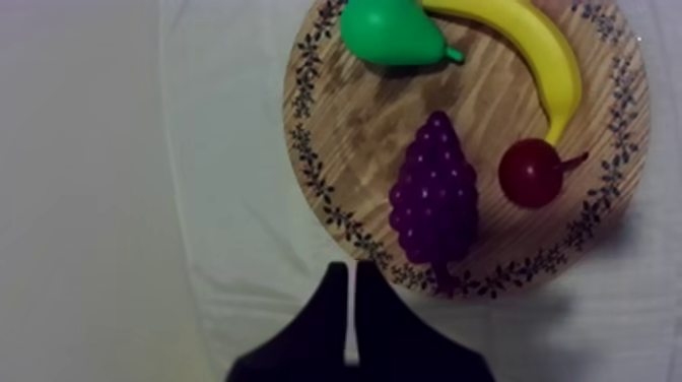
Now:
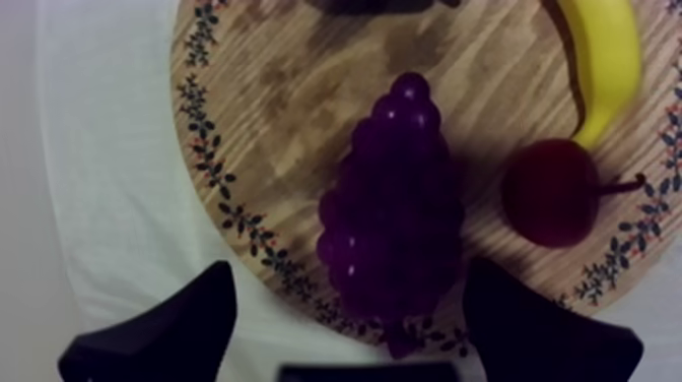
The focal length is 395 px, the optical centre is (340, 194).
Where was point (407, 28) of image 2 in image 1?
[434, 83]
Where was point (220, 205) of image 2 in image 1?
[324, 208]
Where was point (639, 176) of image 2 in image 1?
[585, 153]
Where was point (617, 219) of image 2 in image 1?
[585, 188]
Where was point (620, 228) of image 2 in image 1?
[589, 193]
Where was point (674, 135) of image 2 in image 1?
[618, 124]
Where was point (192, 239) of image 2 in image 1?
[302, 237]
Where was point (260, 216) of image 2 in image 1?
[352, 213]
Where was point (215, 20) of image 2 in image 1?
[311, 87]
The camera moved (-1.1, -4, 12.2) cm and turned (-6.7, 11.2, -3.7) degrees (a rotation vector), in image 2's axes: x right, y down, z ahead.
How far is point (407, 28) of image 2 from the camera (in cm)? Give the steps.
Same point in image 1: (434, 83)
Lens distortion: too large to triangulate
Depth ≈ 19.3 cm
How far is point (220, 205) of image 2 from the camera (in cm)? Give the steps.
Same point in image 1: (324, 208)
Lens distortion: small
With the camera's turn undone = (324, 208) rotated by (6.7, -11.2, 3.7) degrees = (245, 158)
Parallax in y = 158 - 205 = -47 px
Pixels from centre = 158 - 194 = -36 px
Depth = (focal length * move down - pixels from centre * move ahead) / parallax = (395 * (-4) - (-36) * 12.2) / (-47) = (-1580 - (-439.2)) / (-47) = -1140.8 / (-47) = 24.3 cm
